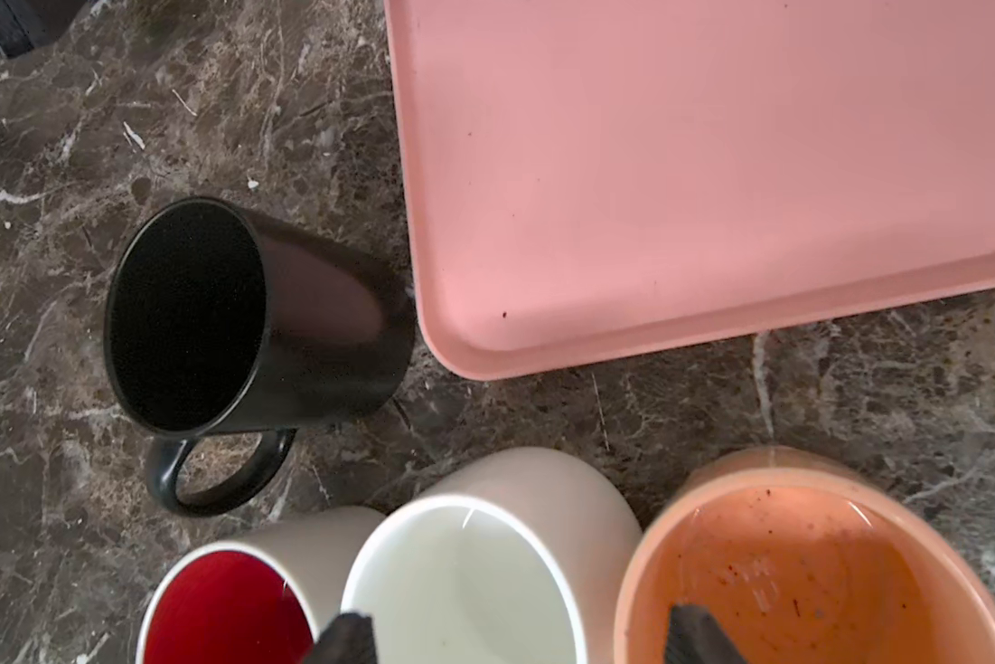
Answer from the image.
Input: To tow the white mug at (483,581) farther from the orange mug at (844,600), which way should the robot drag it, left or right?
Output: left
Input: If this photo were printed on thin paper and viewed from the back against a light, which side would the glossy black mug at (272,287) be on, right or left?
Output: right
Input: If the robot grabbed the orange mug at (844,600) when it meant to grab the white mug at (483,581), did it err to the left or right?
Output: right
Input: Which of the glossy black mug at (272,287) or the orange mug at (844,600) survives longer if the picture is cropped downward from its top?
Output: the orange mug
